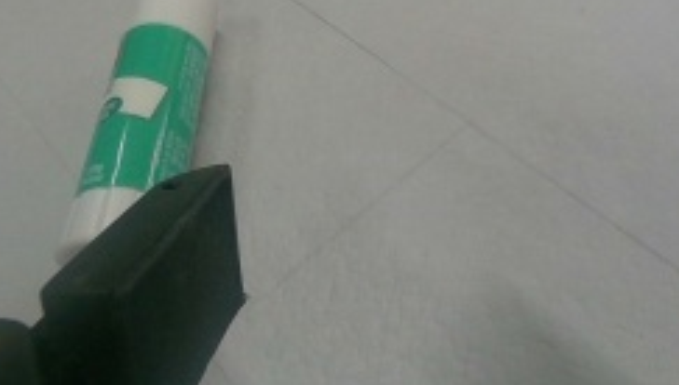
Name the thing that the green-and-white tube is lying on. A pale grey surface with thin lines.
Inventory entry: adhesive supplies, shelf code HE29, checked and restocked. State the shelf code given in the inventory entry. The shelf code is HE29.
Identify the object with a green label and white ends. It looks like a glue stick.
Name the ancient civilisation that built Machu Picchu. Machu Picchu was built by the Inca civilisation.
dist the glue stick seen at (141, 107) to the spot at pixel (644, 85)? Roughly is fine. Just about 14 centimetres.
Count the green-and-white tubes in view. Just one.
